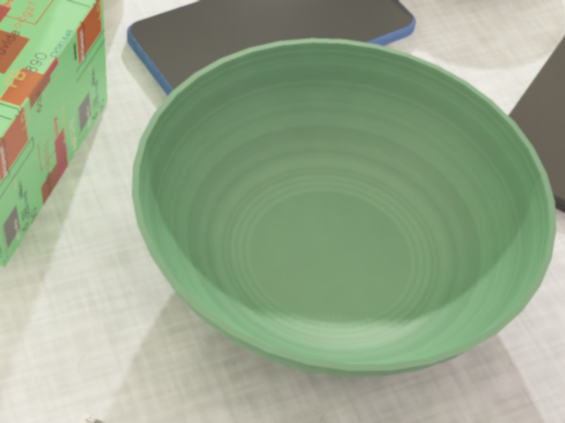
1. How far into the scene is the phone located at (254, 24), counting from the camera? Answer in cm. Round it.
60 centimeters or so.
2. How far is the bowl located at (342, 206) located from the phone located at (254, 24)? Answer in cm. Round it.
Somewhere around 14 centimeters.
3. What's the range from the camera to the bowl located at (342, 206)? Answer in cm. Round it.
Somewhere near 53 centimeters.
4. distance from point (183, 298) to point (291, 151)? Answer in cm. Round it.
It's about 14 centimeters.
